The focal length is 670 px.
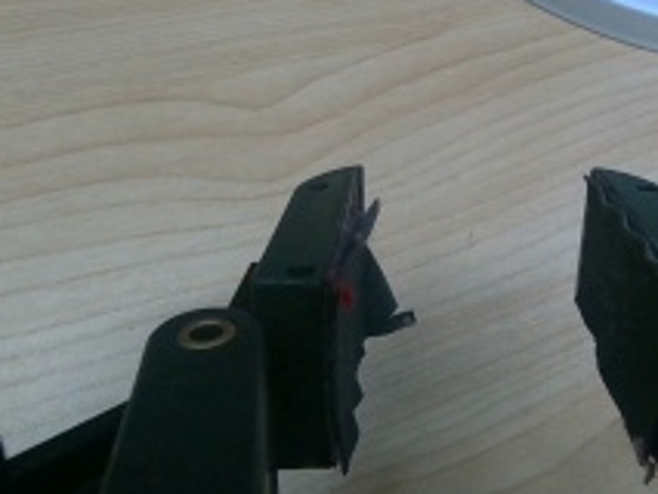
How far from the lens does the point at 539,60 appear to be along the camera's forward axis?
7.56 inches

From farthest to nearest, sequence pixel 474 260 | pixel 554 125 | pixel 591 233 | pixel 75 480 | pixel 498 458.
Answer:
pixel 554 125 → pixel 474 260 → pixel 498 458 → pixel 591 233 → pixel 75 480

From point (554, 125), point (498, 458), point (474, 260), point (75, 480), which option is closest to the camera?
point (75, 480)

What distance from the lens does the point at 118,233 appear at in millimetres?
162

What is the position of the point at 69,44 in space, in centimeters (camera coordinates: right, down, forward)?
(-7.2, -5.7, 19.6)

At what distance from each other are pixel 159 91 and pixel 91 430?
131 millimetres

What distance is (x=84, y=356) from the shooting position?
0.479 ft

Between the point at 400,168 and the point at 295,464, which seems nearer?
the point at 295,464

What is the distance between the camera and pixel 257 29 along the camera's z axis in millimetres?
199

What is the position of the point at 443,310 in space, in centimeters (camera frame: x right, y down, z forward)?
(2.6, 1.4, 14.9)

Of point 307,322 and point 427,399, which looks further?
point 427,399

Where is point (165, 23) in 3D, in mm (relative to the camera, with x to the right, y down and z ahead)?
(-48, -66, 201)

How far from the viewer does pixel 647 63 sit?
19.1 cm

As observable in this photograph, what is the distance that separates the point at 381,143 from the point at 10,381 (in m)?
0.10

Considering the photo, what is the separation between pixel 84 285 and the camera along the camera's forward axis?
0.15m

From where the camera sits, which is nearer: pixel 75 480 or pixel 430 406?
pixel 75 480

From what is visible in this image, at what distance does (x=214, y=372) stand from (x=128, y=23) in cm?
16.1

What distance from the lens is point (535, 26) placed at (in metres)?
0.20

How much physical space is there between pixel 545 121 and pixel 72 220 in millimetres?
123

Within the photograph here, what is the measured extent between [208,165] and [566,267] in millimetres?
92

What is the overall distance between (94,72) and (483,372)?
131 millimetres

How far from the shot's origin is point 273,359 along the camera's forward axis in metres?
0.08

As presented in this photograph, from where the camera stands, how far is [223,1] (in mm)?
206
